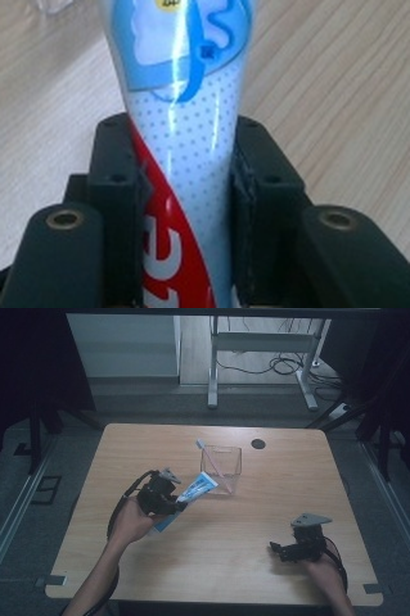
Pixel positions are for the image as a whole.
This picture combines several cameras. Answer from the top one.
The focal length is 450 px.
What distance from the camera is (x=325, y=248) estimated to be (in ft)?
0.236

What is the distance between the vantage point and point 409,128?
0.783 ft

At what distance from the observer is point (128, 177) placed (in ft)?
0.267

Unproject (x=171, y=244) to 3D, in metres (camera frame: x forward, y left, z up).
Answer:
(0.088, 0.007, -0.018)

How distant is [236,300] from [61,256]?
42 millimetres

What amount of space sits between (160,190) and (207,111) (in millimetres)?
18

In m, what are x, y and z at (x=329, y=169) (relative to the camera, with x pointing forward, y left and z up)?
(0.223, -0.058, -0.007)

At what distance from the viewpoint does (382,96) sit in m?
0.241

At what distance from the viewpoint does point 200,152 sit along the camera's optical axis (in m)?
0.091

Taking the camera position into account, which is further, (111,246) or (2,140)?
(2,140)

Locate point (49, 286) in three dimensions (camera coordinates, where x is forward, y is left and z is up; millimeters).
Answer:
(59, 21, -18)

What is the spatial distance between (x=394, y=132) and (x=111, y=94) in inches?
5.53

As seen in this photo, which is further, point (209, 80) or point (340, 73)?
point (340, 73)

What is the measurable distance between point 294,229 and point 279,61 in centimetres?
16.4

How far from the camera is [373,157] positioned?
230mm

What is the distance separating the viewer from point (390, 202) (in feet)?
0.735

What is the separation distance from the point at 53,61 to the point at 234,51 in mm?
143

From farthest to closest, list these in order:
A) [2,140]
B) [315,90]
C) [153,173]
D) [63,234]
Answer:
[315,90] → [2,140] → [153,173] → [63,234]

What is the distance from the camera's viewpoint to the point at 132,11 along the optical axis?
8.9 cm

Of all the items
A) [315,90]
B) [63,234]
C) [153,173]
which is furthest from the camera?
[315,90]

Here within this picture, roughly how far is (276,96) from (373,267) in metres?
0.166

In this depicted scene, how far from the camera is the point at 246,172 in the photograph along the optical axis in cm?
8.8

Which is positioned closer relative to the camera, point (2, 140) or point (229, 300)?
point (229, 300)
